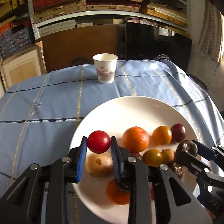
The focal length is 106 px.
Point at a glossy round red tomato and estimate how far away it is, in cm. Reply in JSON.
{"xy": [98, 144], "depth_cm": 11.0}
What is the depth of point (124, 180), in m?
0.066
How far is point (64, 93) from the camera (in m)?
0.314
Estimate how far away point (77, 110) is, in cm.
26.4
